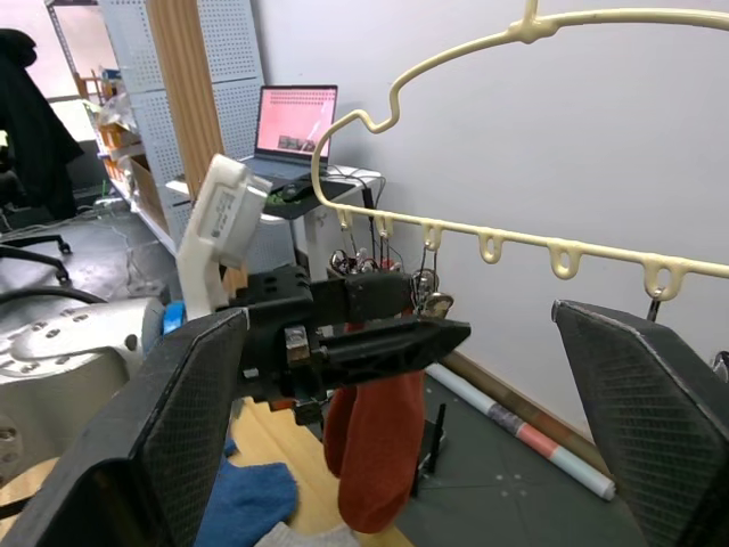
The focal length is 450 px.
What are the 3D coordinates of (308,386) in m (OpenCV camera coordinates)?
(-0.023, 0.047, 0.180)

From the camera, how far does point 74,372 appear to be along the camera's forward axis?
181 mm

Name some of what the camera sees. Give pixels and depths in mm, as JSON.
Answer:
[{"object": "laptop", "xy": [299, 121], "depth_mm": 1344}]

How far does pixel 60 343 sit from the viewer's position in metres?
0.193

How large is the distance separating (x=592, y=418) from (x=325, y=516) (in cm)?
35.0

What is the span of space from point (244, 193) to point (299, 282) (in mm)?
47

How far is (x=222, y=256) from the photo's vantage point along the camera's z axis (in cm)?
18.4

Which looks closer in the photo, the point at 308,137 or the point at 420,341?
the point at 420,341

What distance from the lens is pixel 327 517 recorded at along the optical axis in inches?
14.89

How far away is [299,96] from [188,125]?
3.126 feet

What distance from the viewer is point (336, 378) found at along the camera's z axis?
18.5 cm

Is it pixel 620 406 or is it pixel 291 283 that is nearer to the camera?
pixel 620 406

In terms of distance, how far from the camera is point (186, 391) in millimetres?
71

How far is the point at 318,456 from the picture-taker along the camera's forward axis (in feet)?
1.420

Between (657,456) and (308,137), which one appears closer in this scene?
(657,456)

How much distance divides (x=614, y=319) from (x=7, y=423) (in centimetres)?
21.9

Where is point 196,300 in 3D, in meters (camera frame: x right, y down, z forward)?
(-0.074, 0.013, 0.192)

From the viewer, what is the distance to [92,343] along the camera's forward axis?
0.625ft
